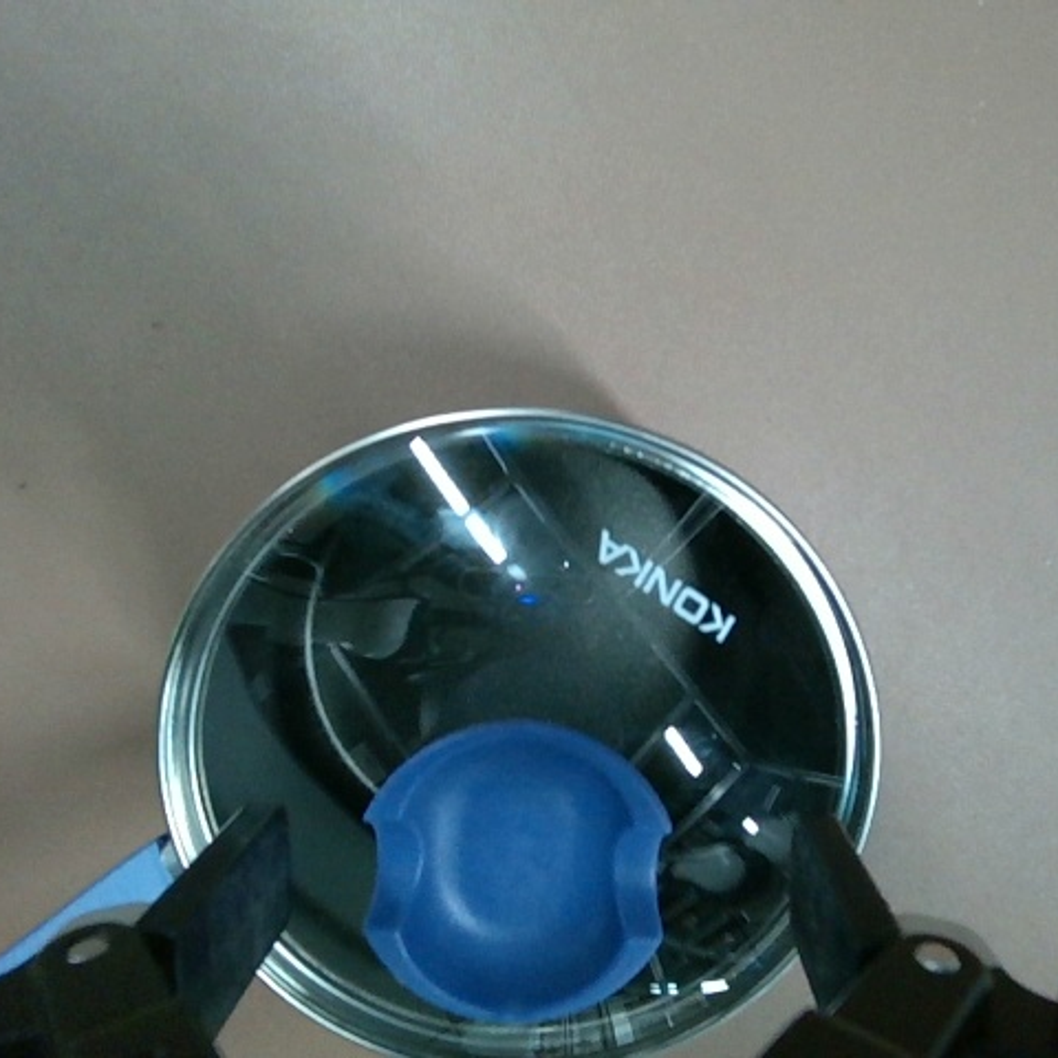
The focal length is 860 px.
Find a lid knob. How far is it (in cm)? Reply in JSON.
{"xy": [516, 865], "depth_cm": 16.0}
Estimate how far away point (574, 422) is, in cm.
18.4
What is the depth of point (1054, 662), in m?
0.30
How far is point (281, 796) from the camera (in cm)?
23.5
